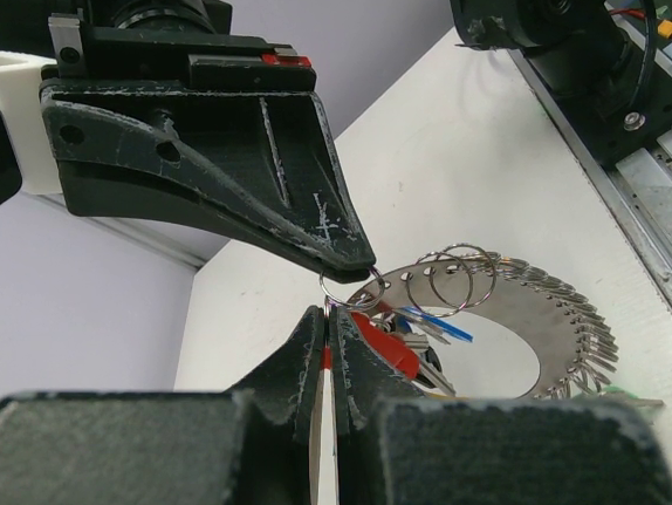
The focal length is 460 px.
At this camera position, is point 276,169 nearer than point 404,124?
Yes

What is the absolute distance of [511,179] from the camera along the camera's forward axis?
41.9cm

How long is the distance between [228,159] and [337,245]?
55mm

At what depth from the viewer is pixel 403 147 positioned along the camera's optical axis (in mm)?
574

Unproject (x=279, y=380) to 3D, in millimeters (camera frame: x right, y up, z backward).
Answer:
(-11, -24, -86)

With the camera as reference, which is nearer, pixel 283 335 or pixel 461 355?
pixel 461 355

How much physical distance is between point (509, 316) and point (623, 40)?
30.6cm

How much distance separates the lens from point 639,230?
1.034 feet

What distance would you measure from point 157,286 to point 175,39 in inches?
31.67

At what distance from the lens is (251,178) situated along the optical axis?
17.1 centimetres

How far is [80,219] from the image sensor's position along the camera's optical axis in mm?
868

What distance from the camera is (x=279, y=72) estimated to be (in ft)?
0.598

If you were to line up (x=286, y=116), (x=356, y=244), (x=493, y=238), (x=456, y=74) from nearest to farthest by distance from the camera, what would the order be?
(x=356, y=244) → (x=286, y=116) → (x=493, y=238) → (x=456, y=74)

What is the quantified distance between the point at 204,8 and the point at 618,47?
0.315 metres

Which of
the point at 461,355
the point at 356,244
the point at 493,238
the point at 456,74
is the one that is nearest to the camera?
the point at 356,244

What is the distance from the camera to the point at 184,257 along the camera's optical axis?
98.0 centimetres

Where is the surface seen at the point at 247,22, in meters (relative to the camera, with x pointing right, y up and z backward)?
(-0.125, 0.324, -0.648)

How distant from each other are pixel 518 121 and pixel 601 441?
46.1cm

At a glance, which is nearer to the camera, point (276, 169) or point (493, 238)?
point (276, 169)

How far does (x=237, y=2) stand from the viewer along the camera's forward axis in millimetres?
628

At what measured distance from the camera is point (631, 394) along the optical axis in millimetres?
273

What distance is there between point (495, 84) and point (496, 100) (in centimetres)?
2.4

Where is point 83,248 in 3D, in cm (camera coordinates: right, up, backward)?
(-46.9, 0.6, -84.3)
